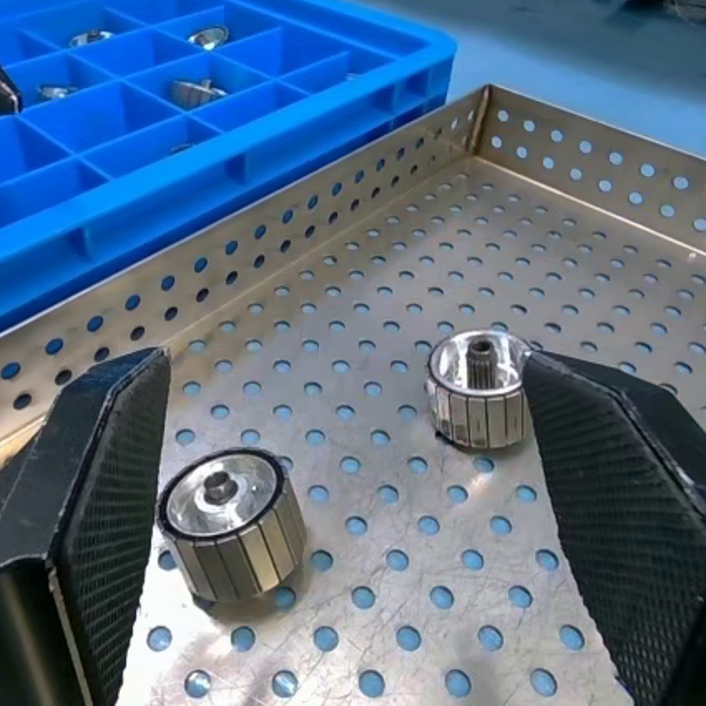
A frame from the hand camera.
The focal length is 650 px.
* **width of the metal roller near [231, 522] in scene:** 0.033 m.
